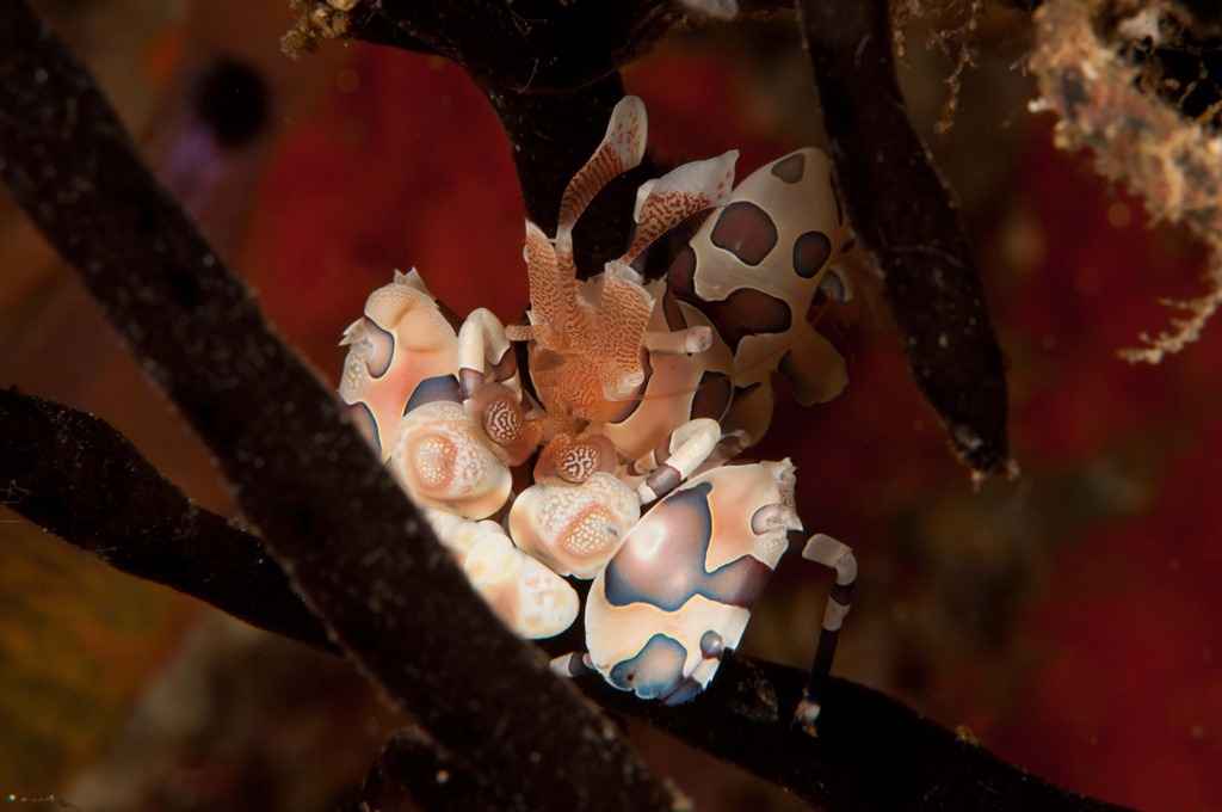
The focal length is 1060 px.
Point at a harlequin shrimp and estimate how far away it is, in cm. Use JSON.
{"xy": [623, 414], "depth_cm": 5.8}
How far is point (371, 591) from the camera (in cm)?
3.8
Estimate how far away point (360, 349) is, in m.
0.06
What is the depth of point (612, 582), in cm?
5.3
